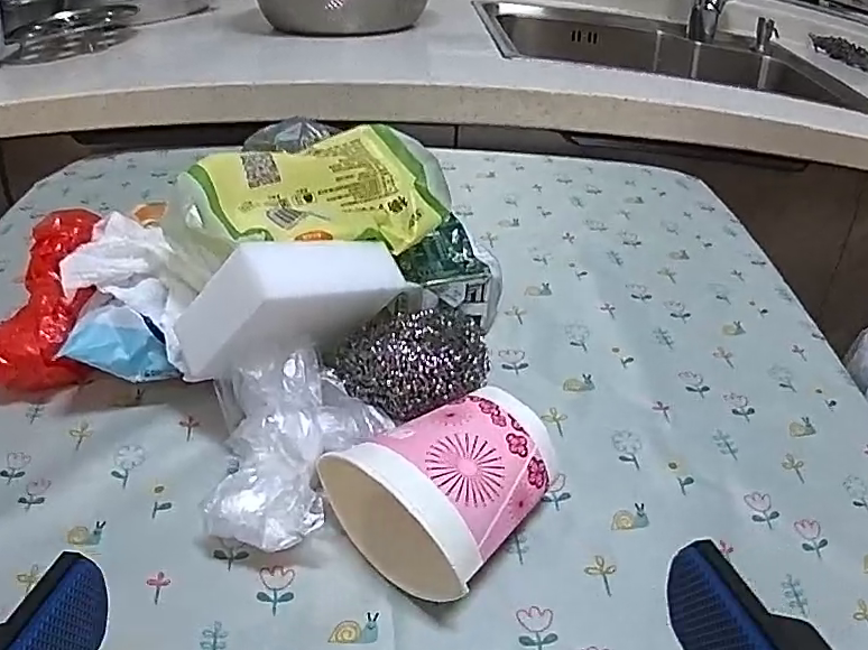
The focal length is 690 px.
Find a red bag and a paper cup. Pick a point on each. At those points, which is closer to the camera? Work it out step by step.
Red bag: at (15, 352), depth ≈ 35.3 cm
Paper cup: at (425, 499), depth ≈ 25.4 cm
Depths: 25.4 < 35.3
Closer to the camera: paper cup
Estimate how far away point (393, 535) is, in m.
0.265
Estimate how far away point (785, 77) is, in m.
0.953
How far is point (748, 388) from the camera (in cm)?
37.5
